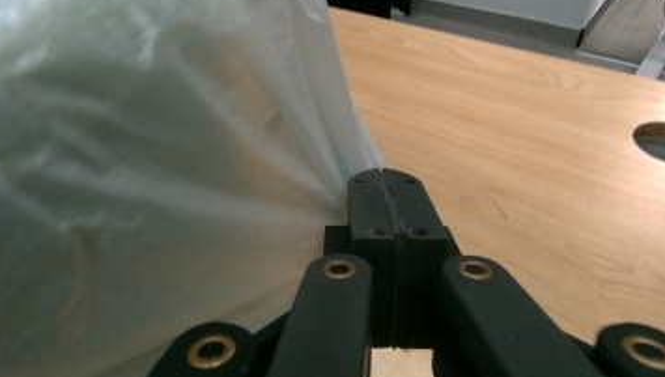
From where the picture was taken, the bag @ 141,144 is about 13.5 cm away.
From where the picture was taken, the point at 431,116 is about 34.0 cm away.
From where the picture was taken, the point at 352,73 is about 40.2 cm away.
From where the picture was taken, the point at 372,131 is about 33.6 cm away.
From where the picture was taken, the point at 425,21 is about 173.2 cm away.
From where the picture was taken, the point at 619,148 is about 28.9 cm away.
